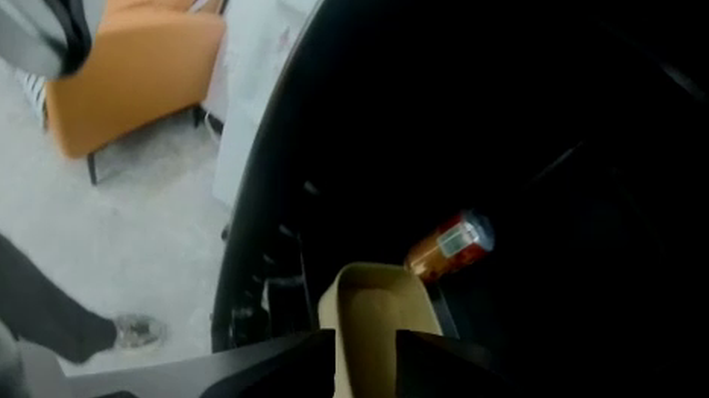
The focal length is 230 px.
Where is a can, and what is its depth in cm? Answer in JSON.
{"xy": [463, 239], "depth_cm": 24.6}
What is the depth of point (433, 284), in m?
0.338
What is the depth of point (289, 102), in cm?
13.8
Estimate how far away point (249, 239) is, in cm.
23.8
